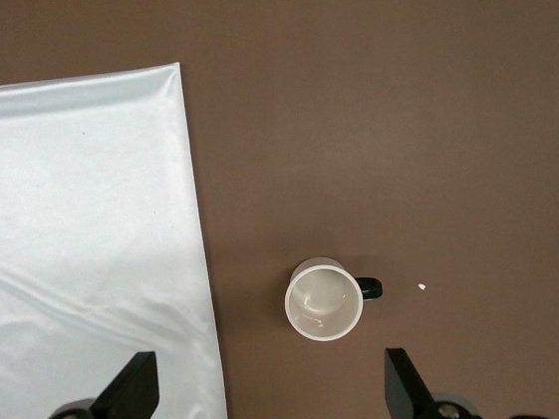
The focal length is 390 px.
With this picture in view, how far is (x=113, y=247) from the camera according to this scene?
0.564 metres

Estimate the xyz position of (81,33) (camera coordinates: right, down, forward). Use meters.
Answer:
(-0.278, -0.247, 0.553)

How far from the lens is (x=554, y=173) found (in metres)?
0.528

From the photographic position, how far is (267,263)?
1.825 feet

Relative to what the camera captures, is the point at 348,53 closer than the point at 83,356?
Yes

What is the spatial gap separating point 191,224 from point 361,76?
1.042 feet

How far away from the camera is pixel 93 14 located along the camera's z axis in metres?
0.551

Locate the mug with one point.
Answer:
(324, 299)

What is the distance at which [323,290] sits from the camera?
549mm

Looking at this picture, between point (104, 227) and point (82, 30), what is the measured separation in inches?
10.98

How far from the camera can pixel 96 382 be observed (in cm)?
57.4

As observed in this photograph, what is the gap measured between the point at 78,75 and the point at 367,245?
475 mm

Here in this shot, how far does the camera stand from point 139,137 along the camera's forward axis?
0.553 metres

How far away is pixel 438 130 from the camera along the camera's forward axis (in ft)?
1.753

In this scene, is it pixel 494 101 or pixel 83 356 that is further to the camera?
pixel 83 356

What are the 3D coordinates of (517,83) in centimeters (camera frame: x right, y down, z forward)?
(33.5, -17.8, 52.5)

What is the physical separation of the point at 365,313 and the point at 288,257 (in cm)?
13.8
